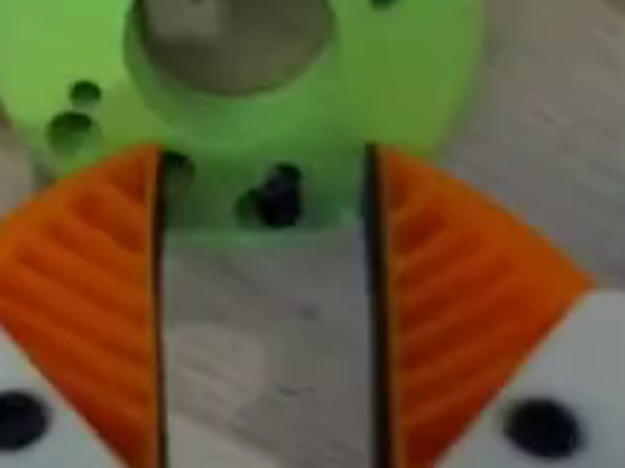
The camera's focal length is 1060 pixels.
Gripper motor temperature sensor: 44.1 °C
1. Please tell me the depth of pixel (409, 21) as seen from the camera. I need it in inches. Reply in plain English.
Approximately 7.3 inches.
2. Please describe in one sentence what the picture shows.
The picture shows a gripper with two orange ribbed fingers on white mounts, positioned at the edge of a bright green, rounded object with a large central hole and several smaller holes, on a pale, wood-like surface.
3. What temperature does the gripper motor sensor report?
44.1 °C
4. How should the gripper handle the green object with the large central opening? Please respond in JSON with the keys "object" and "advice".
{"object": "green object with a large central opening", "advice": "Align the fingers on either side of a solid part of the object, close them slowly, and confirm that the grip is secure before lifting."}
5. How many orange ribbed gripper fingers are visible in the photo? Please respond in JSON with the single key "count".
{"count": 2}
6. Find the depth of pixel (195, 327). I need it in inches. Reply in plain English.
9.6 inches.
